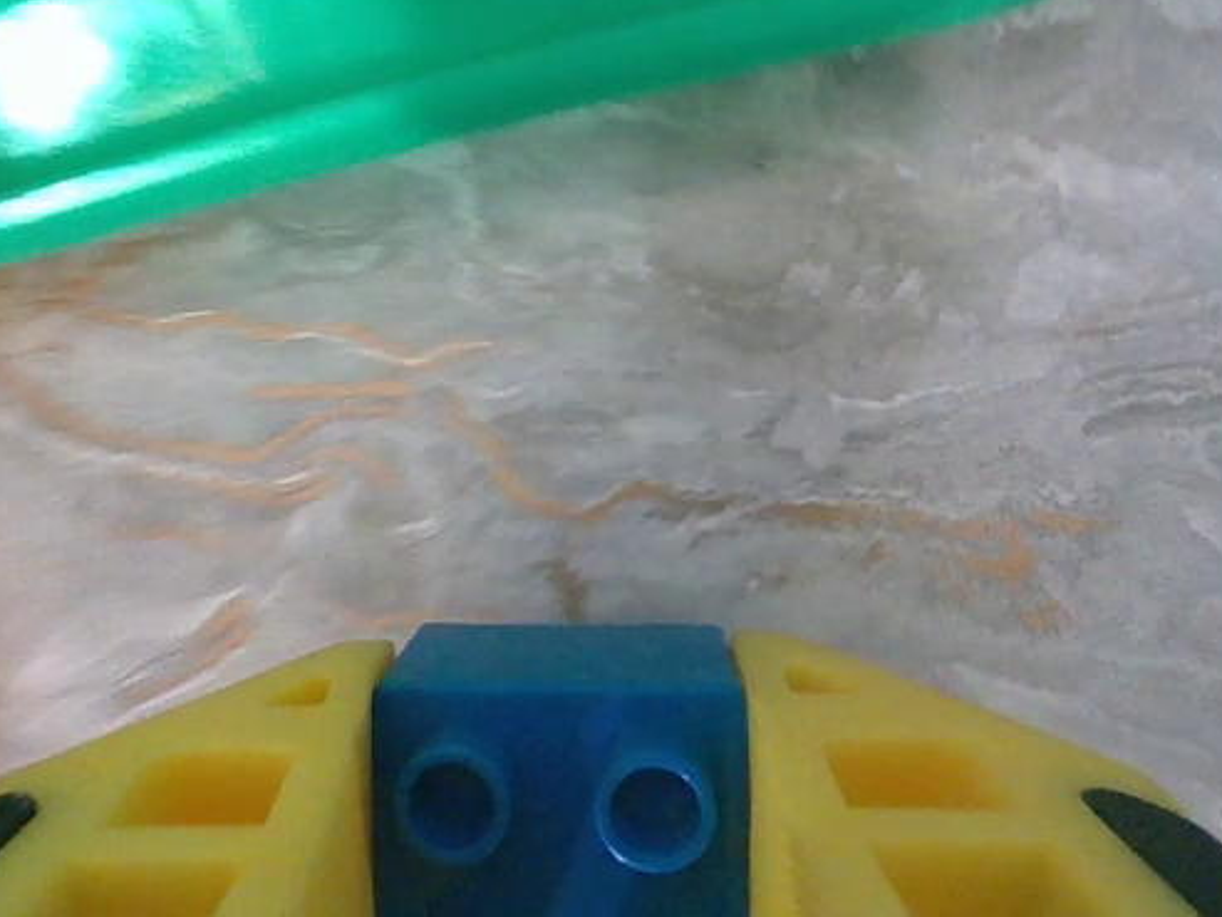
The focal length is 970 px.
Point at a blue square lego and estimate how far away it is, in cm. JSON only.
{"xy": [556, 767], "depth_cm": 7.7}
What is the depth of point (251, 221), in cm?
13.0
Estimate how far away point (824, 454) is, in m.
0.12
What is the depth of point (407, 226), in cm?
12.6
